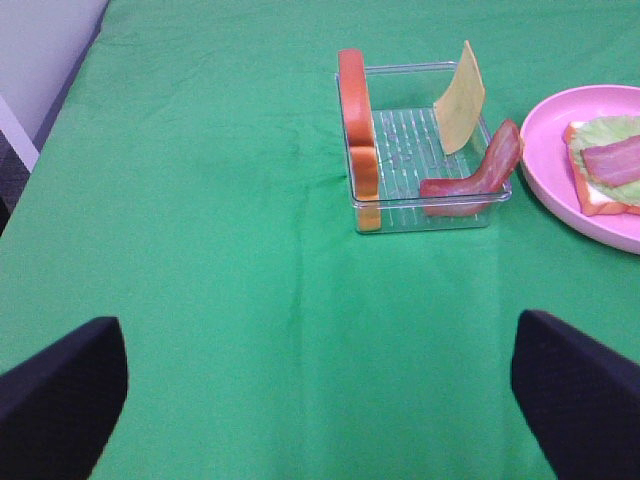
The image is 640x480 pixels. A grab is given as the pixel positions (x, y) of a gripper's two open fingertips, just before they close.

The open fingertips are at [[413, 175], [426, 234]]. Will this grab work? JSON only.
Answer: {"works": true}

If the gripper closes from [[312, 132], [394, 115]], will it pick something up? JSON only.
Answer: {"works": true}

